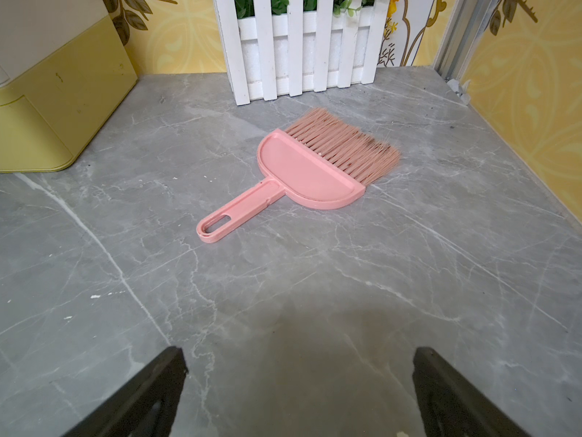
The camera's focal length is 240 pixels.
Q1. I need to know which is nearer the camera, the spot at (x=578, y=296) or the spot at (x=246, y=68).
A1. The spot at (x=578, y=296) is in front.

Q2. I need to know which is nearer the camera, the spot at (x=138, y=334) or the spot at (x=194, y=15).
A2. The spot at (x=138, y=334) is in front.

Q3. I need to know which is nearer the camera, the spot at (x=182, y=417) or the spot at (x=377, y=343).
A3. The spot at (x=182, y=417) is in front.

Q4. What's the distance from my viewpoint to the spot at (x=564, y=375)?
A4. Looks like 14.5 centimetres.

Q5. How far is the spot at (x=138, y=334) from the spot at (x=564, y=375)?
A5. Roughly 26.6 centimetres.

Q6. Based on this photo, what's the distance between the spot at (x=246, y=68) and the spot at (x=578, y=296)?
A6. roughly 37.1 centimetres

